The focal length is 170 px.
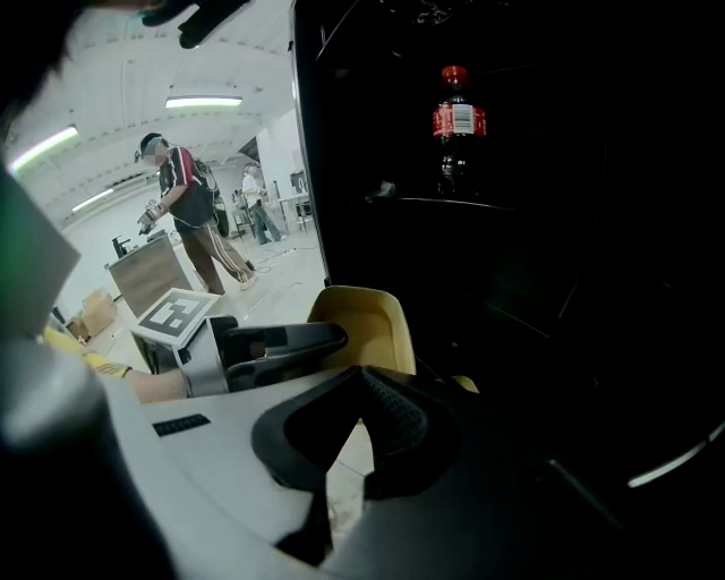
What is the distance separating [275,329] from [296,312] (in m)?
1.082

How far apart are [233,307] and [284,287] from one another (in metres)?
0.479

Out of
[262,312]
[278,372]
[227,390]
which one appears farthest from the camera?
[262,312]

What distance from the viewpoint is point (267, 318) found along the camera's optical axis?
3.581ft

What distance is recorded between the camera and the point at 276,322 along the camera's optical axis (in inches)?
41.52

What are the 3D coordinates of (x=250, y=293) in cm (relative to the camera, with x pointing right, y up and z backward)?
(-102.7, -5.7, -141.8)

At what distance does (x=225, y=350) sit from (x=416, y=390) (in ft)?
0.412

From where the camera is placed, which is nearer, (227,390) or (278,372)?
(227,390)

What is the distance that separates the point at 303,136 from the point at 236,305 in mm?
1548

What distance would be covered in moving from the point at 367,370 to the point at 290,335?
0.230 feet

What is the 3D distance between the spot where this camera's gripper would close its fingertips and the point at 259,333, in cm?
7.9

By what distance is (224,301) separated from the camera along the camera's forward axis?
1.338m

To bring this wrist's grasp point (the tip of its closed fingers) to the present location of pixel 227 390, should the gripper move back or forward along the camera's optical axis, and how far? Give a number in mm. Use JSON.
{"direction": "back", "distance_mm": 23}

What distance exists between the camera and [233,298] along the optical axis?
1.375m

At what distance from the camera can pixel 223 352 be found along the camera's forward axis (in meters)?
0.095

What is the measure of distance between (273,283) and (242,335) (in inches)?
63.07

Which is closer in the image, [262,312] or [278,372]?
[278,372]

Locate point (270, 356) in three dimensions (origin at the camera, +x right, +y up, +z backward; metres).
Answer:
(-0.068, -0.051, -0.113)

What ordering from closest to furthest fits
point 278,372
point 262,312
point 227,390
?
point 227,390 < point 278,372 < point 262,312

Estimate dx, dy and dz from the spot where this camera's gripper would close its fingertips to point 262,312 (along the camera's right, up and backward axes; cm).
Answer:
(-74.0, -12.9, -106.1)

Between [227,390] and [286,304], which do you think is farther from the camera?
[286,304]

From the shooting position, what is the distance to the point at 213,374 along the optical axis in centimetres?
8.5

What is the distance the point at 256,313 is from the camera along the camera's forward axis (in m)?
1.162

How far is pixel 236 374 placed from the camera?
0.092 metres

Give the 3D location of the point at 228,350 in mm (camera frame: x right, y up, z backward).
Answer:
(-97, -45, -101)

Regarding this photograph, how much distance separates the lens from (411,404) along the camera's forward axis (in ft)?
0.216
